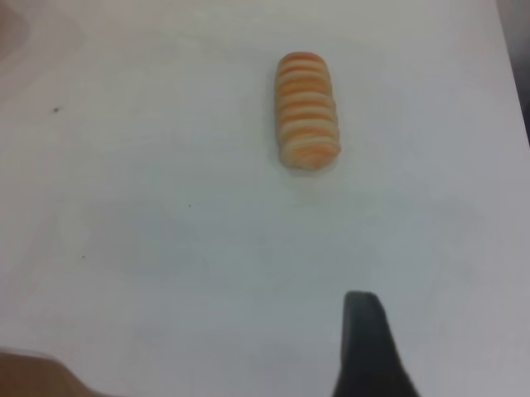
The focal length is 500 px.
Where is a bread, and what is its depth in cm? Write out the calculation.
Pixel: (304, 103)
Opposite edges: (276, 113), (334, 109)
Size in the image = sqrt((334 - 276)**2 + (113 - 109)**2) = 58 px
Physical size ~ 6.0 cm
Depth = focal length * physical size / size in the image = 500 * 6.0 / 58 = 51.7 cm
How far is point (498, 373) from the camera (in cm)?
42.7
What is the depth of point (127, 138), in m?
0.510
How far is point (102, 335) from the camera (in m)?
0.410
